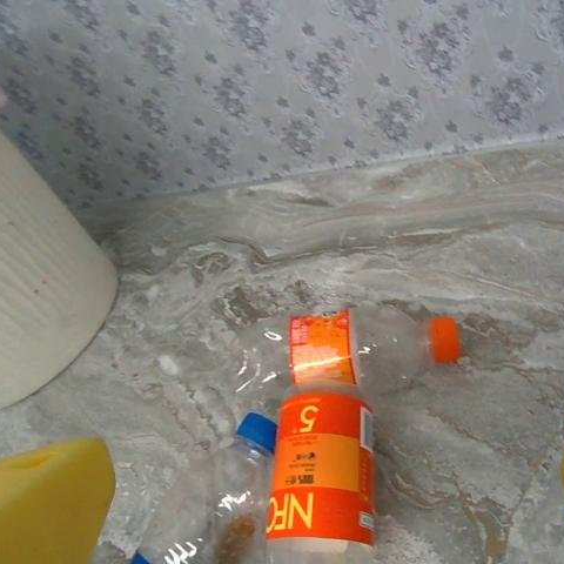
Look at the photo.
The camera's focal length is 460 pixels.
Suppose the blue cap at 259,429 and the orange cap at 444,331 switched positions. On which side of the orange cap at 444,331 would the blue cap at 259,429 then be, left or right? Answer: right
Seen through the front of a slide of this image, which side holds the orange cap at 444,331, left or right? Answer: right
